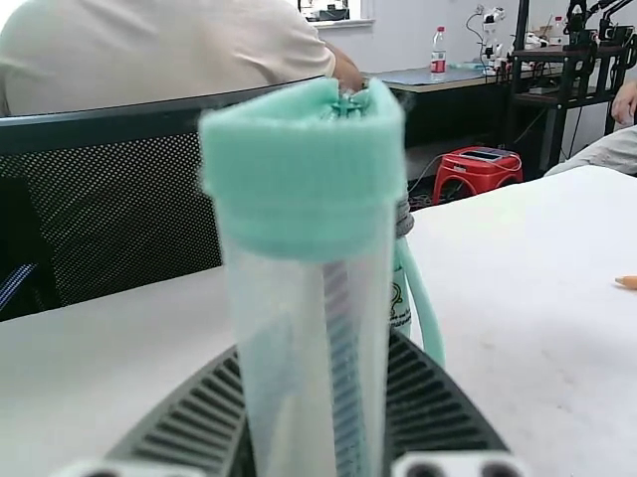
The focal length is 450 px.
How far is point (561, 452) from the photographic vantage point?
0.803 feet

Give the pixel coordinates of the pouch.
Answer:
[305,268]

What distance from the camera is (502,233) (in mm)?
497

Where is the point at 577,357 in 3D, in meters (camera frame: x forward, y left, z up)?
(0.310, -0.177, -0.082)

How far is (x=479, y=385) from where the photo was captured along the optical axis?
11.67 inches

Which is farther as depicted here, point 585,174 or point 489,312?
point 585,174

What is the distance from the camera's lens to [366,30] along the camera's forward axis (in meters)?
2.367

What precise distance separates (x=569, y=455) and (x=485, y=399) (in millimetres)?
54

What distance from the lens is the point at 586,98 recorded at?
5.761ft

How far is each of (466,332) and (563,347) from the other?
2.61 inches

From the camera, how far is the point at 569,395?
281 millimetres

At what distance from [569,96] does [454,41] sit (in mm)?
940

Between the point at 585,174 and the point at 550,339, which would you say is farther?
the point at 585,174

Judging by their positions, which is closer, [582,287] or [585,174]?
[582,287]

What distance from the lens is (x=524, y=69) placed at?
192.1 centimetres

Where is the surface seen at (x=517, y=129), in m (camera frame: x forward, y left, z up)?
(2.076, -0.907, 0.503)

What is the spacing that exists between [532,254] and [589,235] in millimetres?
79

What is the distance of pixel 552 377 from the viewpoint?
0.296m
